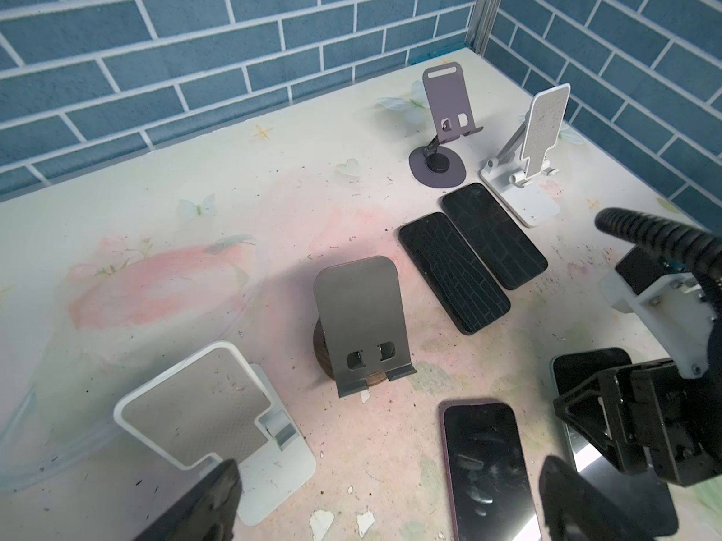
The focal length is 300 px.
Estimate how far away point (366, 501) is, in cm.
24.9
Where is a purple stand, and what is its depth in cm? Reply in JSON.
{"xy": [449, 107], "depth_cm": 37.3}
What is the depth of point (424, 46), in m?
0.568
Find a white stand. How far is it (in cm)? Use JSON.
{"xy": [201, 411], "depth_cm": 17.9}
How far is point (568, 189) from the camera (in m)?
0.456
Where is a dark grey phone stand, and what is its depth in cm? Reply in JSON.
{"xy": [360, 323], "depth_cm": 24.4}
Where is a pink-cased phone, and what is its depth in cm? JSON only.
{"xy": [482, 463], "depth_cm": 26.5}
